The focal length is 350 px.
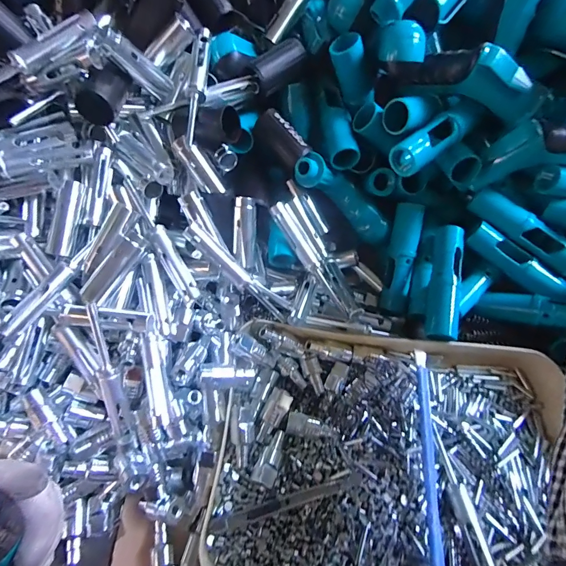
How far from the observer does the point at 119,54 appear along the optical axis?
298 millimetres

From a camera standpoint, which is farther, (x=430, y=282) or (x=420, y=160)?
(x=430, y=282)

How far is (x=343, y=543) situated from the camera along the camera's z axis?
29.6cm

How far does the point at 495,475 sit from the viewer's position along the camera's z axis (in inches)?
12.53

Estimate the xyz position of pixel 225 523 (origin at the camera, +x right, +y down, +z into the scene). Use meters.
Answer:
(-0.048, 0.203, 0.293)

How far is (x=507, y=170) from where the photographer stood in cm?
33.6

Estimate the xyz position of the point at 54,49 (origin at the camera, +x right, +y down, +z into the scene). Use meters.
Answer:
(-0.194, -0.198, 0.295)

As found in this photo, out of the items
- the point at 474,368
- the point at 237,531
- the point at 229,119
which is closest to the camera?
the point at 237,531

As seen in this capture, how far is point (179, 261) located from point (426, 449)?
11.05 inches

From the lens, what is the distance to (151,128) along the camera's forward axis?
1.145 ft

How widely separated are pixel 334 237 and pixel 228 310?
0.571ft

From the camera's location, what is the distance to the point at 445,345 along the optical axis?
348 millimetres

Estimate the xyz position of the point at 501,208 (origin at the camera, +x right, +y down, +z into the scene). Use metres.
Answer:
(0.223, -0.077, 0.356)

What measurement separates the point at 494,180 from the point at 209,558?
1.426ft

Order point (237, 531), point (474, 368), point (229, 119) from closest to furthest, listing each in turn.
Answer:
point (237, 531) → point (229, 119) → point (474, 368)

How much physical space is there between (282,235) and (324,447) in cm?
21.3

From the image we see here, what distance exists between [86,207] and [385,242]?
1.017 ft

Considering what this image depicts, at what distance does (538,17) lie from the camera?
0.33 metres

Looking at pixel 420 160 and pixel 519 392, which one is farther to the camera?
pixel 519 392

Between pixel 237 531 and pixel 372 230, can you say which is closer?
pixel 237 531

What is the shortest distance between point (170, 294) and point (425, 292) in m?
0.26

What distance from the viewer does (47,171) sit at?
322 millimetres

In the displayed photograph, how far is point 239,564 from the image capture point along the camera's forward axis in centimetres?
29.0
